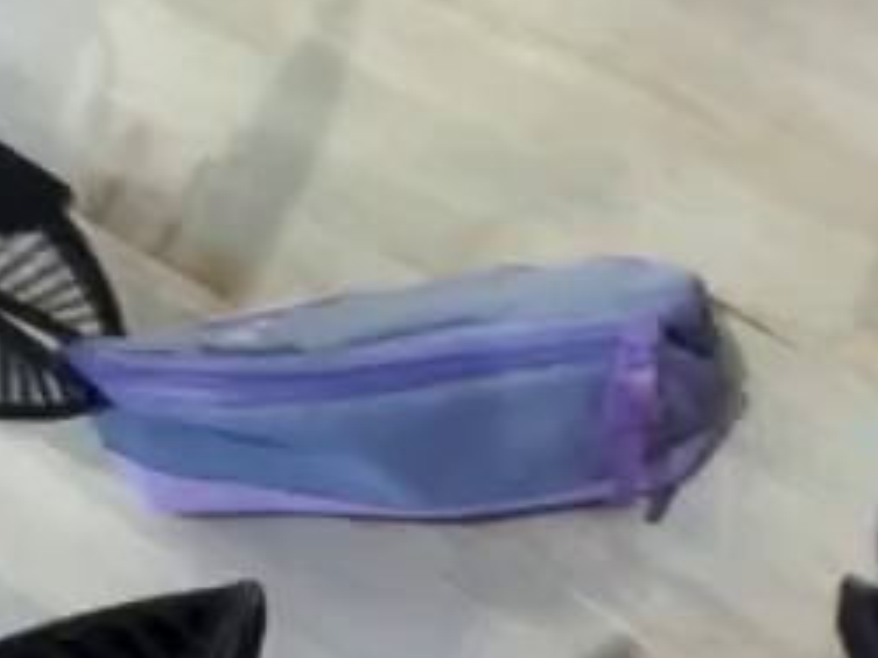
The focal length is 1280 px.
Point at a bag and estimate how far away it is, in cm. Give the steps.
Pixel: (498, 393)
Edge pixels: (107, 397), (733, 384)
Size in the image = sqrt((733 - 107)^2 + (397 - 384)^2) = 626 px
True size: about 20.3 cm
Depth = focal length * true size / size in the image = 1280 * 20.3 / 626 = 41.5 cm
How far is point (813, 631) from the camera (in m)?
0.440
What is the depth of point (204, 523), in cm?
48.7
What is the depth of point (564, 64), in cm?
48.5
